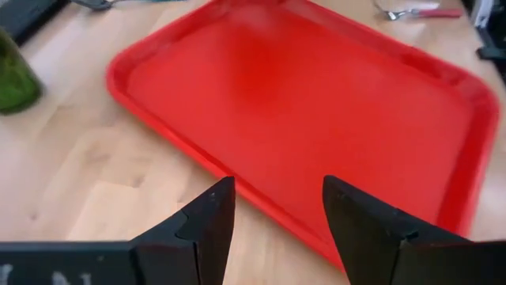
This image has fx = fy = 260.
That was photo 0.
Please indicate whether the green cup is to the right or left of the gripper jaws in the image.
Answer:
Left.
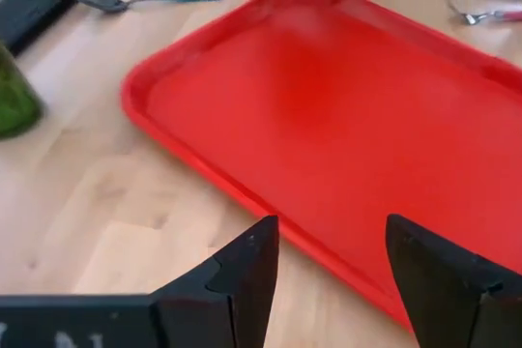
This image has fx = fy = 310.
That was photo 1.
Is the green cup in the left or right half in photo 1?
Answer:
Left.
